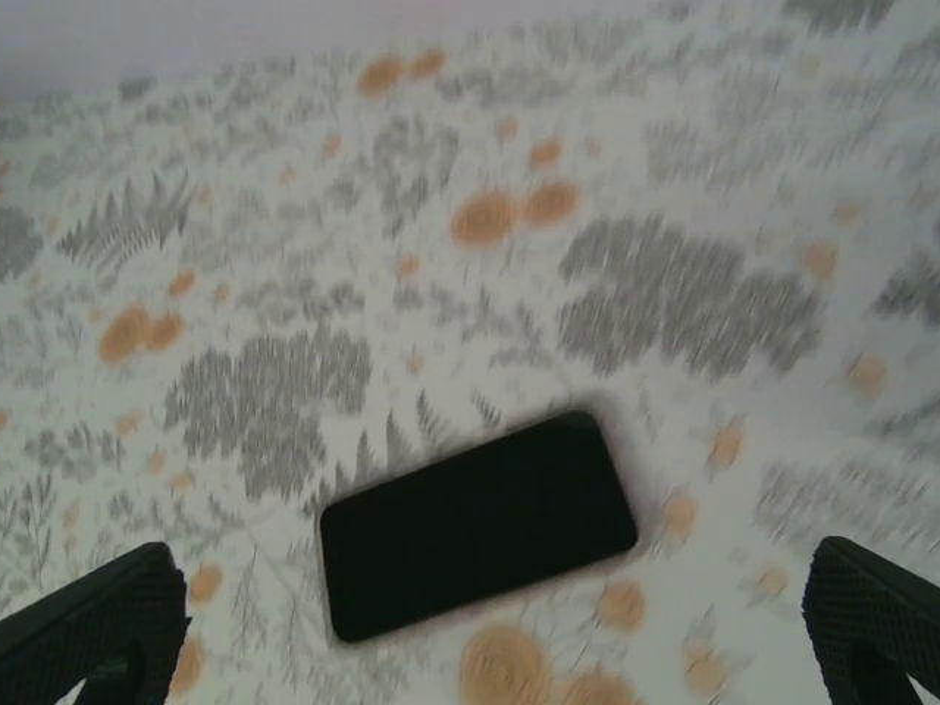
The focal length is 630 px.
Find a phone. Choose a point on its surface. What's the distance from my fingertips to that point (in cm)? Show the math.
Where the fingertips would meet: pixel (500, 582), depth ≈ 9.5 cm
Phone: pixel (508, 514), depth ≈ 27.6 cm
Forward = object depth − fingertip depth = 27.6 − 9.5 = 18.1 cm
Right of the fingertips ≈ 0.7 cm
Down from the fingertips ≈ 3.4 cm
Total distance = √(forward² + right² + down²) = √(18.1² + 0.7² + 3.4²) = 18.4 cm
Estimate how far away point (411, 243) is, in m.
0.383
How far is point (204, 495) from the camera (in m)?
0.359
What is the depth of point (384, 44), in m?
0.483
